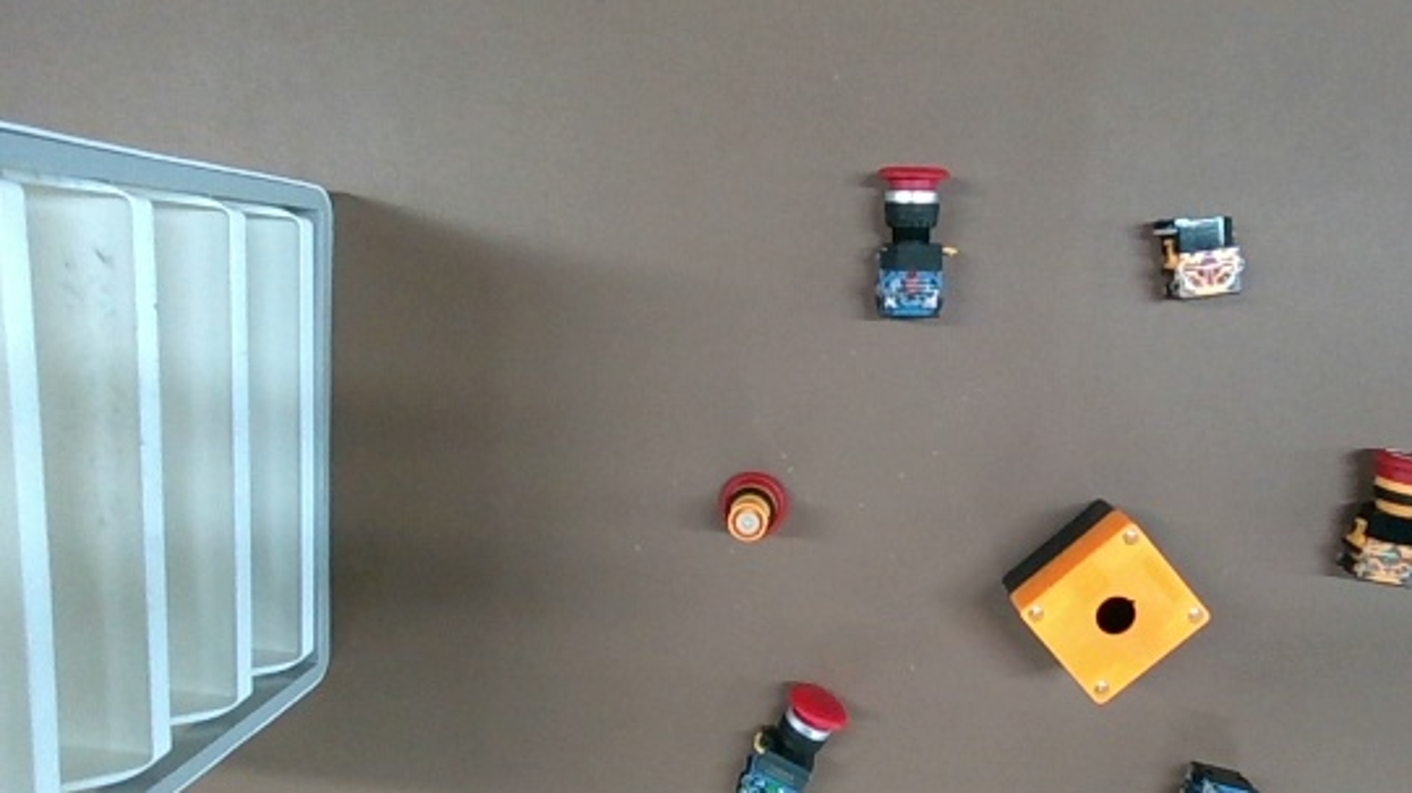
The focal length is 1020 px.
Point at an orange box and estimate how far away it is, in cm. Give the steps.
Position in the image: (1100, 596)
Endpoints: (1053, 539), (1156, 664)
Apparent size = √((1156 - 1053)² + (664 - 539)²) = 162 px
True size ≈ 8.8 cm
Distance from the camera = focal length · true size / apparent size = 1020 · 8.8 / 162 = 55.4 cm
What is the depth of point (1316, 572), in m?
0.603
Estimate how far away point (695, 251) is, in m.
0.557
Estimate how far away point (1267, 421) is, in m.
0.582
